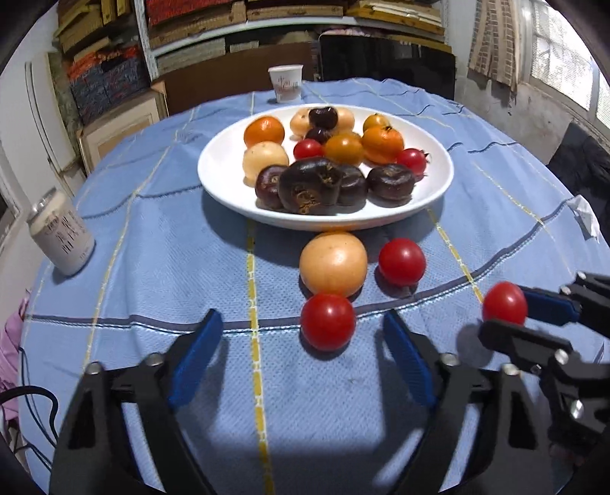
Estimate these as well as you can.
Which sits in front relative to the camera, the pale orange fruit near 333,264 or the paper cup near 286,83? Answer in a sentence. The pale orange fruit is nearer.
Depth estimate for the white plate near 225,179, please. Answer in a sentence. It's about 20.7 cm away.
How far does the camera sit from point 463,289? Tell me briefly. About 13.8 cm from the camera.
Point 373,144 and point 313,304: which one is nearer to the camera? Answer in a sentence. That would be point 313,304.
